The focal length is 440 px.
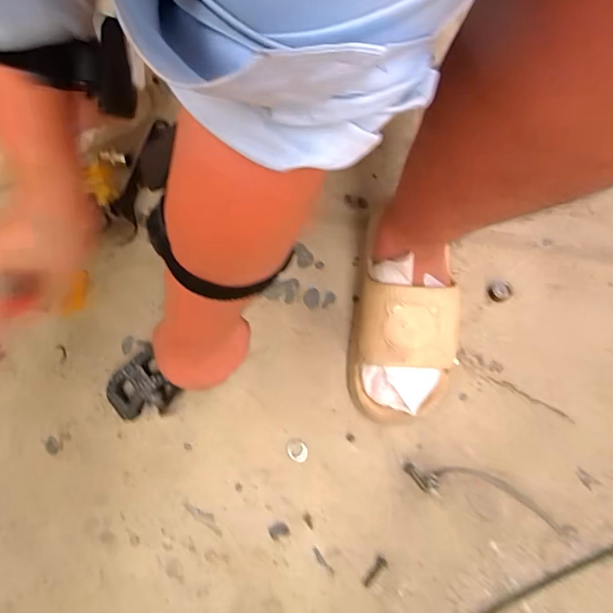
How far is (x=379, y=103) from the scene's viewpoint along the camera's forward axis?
15.6cm

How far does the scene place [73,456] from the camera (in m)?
0.52

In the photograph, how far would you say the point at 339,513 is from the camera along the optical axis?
488 millimetres

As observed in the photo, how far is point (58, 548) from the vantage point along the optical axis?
0.49 metres

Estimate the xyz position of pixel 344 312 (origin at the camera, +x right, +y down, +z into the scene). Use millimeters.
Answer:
(49, 7, 553)

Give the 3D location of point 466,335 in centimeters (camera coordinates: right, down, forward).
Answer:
(19.6, 3.5, 53.6)

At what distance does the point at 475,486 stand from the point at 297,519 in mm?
202

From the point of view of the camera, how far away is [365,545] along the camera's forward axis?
477mm

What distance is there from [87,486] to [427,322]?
43.0 cm

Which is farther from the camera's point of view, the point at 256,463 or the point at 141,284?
the point at 141,284

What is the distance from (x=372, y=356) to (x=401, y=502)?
0.536 ft

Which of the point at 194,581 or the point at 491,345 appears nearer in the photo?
the point at 194,581

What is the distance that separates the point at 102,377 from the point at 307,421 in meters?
0.26

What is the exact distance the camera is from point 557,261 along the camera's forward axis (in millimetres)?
563

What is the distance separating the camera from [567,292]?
54.7 centimetres

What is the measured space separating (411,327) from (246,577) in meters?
0.32

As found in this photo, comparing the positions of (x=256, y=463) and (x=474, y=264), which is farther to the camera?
(x=474, y=264)

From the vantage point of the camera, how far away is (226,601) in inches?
18.42

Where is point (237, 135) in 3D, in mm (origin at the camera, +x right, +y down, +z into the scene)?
(-26, -64, 161)

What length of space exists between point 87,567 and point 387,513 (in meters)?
0.33

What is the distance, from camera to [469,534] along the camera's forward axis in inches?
18.90
